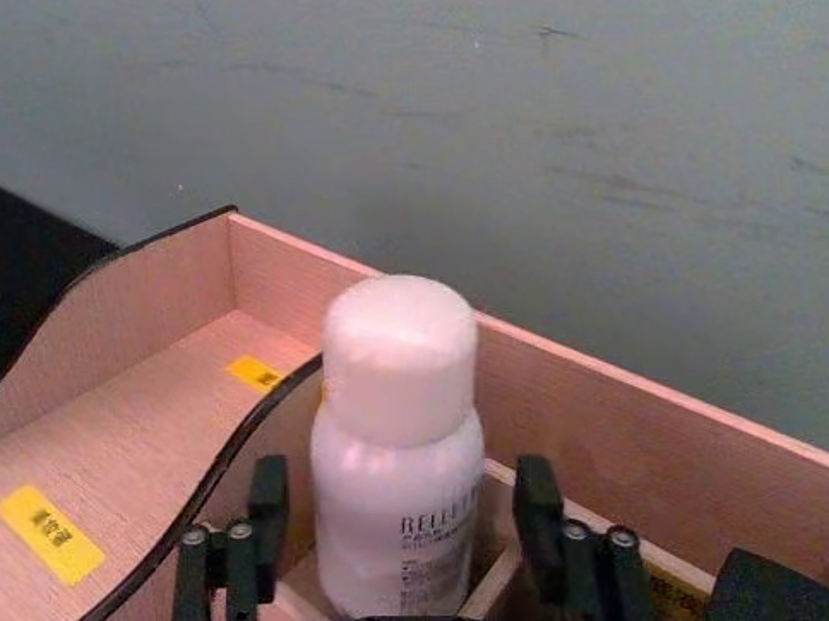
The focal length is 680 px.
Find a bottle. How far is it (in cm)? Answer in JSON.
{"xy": [396, 447], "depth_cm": 15.3}
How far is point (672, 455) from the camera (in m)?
0.216
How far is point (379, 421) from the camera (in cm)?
15.0
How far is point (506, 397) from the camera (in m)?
0.253
